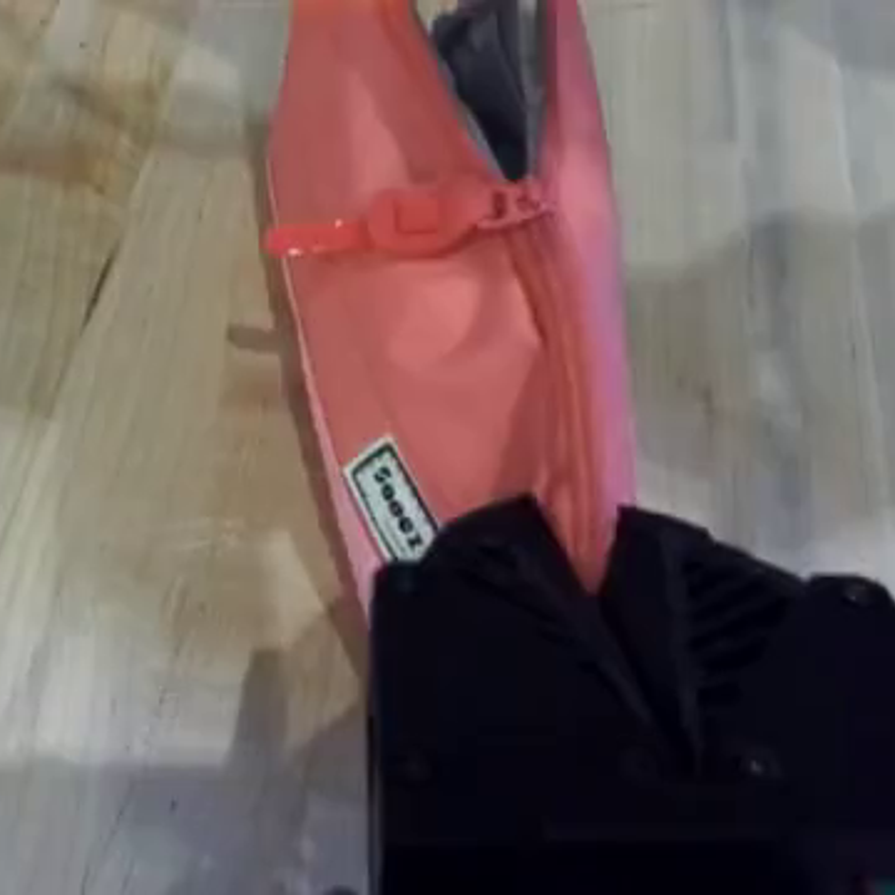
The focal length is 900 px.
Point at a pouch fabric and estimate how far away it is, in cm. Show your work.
Location: (520, 408)
Endpoints: (289, 307), (621, 283)
Size in the image = √((621 − 289)² + (307 − 283)²) = 333 px
True size ≈ 8.3 cm
Depth = focal length × true size / size in the image = 900 × 8.3 / 333 = 22.4 cm
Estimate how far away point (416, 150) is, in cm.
22.2
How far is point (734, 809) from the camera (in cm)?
9.8
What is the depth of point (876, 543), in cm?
31.4
